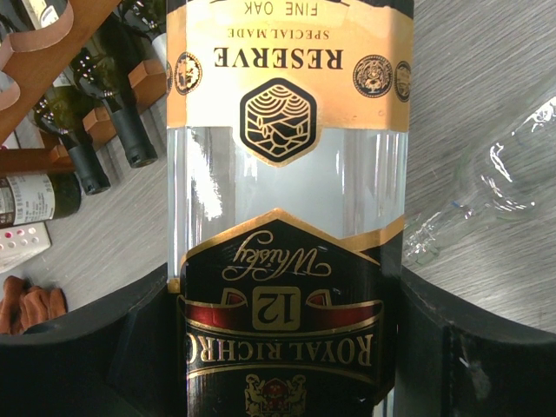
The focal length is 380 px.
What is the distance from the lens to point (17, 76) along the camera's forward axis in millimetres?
291

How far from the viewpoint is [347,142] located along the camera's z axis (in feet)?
0.301

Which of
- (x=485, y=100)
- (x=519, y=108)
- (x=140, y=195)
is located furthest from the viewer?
(x=140, y=195)

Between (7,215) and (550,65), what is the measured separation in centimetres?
54.8

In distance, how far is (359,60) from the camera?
0.296ft

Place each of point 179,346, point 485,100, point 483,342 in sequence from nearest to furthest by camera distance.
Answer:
point 483,342 < point 179,346 < point 485,100

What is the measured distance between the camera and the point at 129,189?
1.525 feet

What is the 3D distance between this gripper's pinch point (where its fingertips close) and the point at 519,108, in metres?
0.160

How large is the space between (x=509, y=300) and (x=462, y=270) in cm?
3.5

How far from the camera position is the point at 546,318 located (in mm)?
239

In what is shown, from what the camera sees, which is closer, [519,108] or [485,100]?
[519,108]

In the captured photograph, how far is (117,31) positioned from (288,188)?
0.364 meters

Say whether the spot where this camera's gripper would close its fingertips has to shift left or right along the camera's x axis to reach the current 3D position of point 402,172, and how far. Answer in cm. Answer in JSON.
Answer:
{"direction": "right", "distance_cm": 3.2}

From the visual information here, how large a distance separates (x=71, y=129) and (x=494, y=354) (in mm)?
477

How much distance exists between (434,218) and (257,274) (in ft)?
0.579

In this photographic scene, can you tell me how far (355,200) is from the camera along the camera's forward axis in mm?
94

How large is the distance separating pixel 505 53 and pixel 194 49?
8.76 inches

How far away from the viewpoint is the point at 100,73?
373mm

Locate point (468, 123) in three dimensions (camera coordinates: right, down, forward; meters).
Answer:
(0.129, -0.057, 0.248)

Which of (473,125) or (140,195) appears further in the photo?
(140,195)

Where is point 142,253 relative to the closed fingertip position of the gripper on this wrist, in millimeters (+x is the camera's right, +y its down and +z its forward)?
(-169, 36, 321)

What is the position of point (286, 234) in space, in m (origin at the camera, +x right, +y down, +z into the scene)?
(0.002, 0.006, 0.092)

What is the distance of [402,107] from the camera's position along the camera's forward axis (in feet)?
0.317

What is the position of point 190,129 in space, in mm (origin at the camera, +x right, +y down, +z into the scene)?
(-22, -20, 95)

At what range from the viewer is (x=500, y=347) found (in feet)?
0.172

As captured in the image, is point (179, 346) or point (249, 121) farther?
point (179, 346)

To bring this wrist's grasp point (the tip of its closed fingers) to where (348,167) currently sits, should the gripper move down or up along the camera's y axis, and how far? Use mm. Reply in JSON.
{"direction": "up", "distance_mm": 30}
